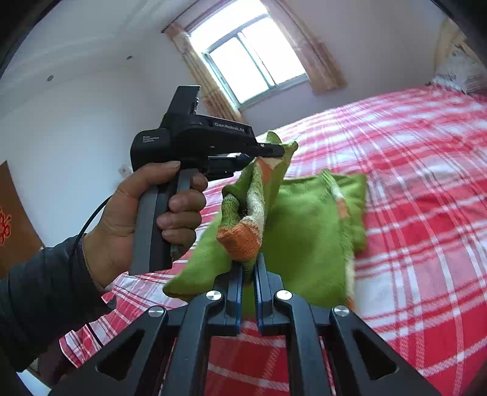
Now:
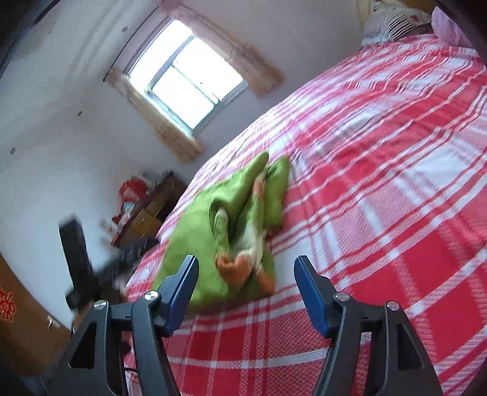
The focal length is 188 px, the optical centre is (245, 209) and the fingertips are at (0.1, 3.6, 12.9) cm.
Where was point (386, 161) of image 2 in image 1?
[462, 225]
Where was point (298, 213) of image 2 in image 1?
[379, 243]
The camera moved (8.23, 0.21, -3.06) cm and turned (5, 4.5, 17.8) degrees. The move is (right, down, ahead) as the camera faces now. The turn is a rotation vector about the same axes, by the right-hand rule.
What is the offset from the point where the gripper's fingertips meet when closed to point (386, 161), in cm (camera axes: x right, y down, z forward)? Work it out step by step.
Same point in image 1: (462, 225)
Lens distortion: too large to triangulate
Depth by eye ≈ 14.1 cm
Right of the camera ≈ 13.9 cm
Down from the camera ≈ -4.8 cm
From the fingertips = (right, down, depth) − fingertips = (13.9, -4.8, 14.1) − (0.1, 3.6, 12.9) = (13.8, -8.4, 1.2) cm
If I closed now, would that point be between the fingertips? no
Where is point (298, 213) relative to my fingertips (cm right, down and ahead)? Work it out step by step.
Same point in image 1: (379, 243)
Lens distortion: too large to triangulate
Depth by eye ≈ 20.2 cm
Right of the camera ≈ 5.9 cm
Down from the camera ≈ 0.5 cm
From the fingertips = (right, down, depth) − fingertips = (5.9, 0.5, 20.2) − (0.1, 3.6, 12.9) = (5.8, -3.1, 7.3) cm
If I closed now, would that point be between the fingertips? no
